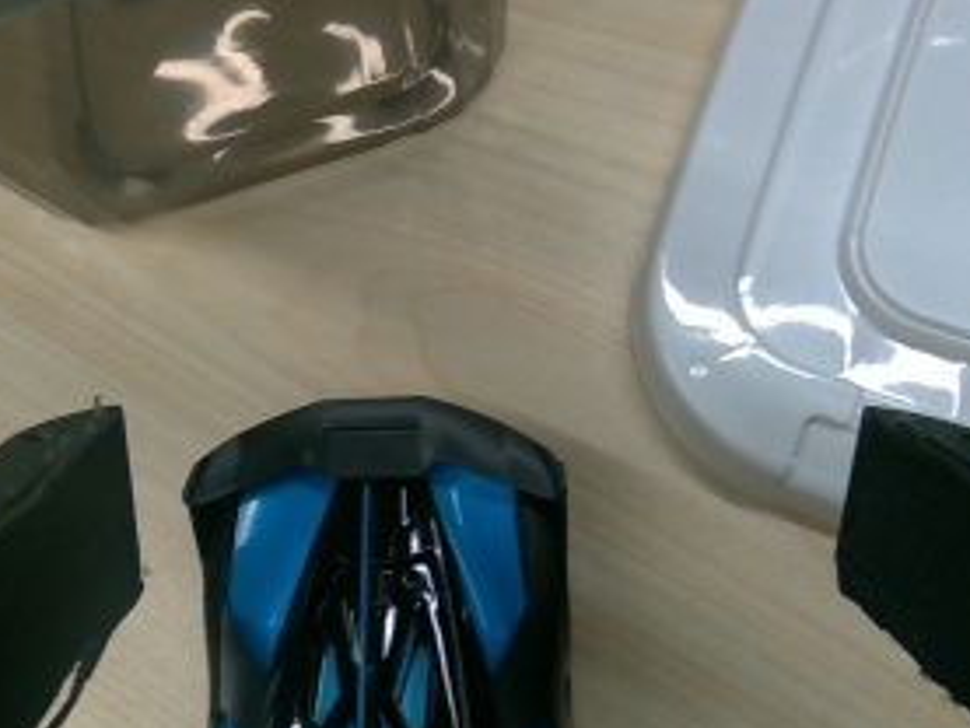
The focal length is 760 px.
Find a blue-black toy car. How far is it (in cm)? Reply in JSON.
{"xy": [376, 509], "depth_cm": 13.2}
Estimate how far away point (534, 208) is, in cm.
17.7
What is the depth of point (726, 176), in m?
0.16
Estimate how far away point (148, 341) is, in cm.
18.5
